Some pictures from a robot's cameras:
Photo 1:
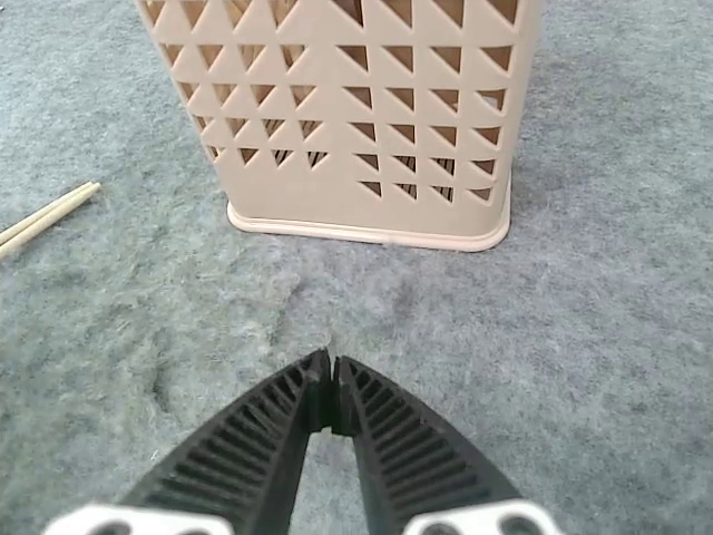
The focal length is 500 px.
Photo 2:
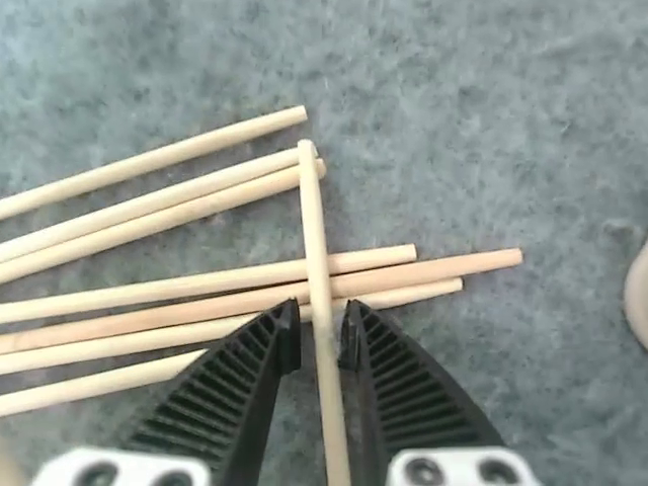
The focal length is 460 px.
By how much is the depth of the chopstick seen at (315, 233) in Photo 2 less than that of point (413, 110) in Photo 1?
52 mm
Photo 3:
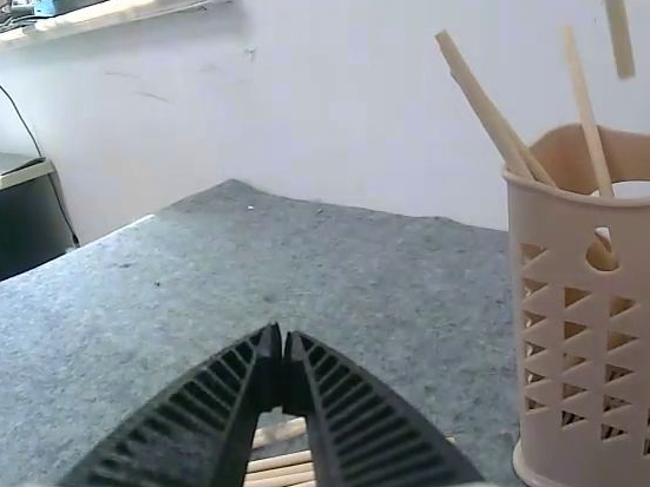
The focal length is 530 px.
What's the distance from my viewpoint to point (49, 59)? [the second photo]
161 mm
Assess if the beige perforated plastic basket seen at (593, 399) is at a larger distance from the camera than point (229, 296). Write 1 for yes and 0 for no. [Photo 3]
0
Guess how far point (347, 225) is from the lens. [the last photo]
548 mm
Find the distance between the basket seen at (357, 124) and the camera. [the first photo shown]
192 mm
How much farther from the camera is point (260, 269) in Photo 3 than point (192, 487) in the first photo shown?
414 mm
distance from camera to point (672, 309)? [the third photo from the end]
206 mm
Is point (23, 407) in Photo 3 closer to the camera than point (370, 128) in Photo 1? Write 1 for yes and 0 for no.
0
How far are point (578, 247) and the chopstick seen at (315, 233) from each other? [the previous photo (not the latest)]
73 mm
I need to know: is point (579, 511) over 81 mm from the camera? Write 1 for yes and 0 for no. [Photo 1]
1
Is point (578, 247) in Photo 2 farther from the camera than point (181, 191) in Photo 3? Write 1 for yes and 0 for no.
0
